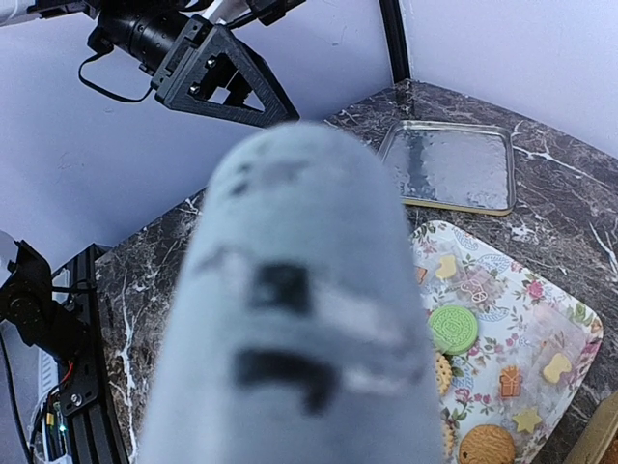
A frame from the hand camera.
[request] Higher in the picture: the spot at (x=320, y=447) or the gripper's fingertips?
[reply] the gripper's fingertips
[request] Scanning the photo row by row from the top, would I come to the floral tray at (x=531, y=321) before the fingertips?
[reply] yes
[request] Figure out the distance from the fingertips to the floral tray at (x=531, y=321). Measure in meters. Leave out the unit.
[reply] 0.243
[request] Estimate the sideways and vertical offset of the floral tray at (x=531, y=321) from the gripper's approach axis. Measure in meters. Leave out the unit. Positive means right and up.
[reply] 0.199, -0.081
